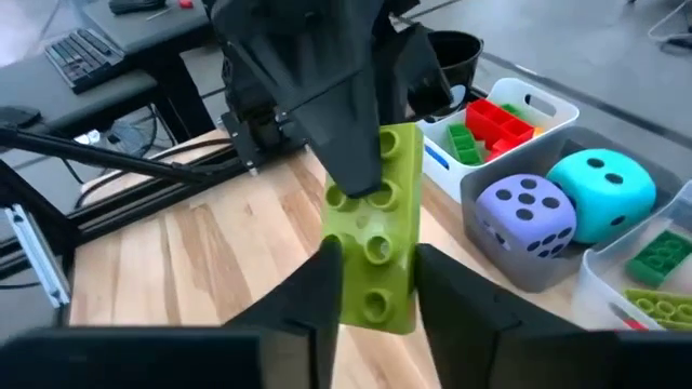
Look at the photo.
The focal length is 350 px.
If the photo were rotated 90 degrees clockwise, would the purple die at 524,210 appear below or above the lime green brick at 373,222? Below
Someone directly behind the camera, looking where it looks, wants to face the purple die at 524,210. Should they turn left or right? Right
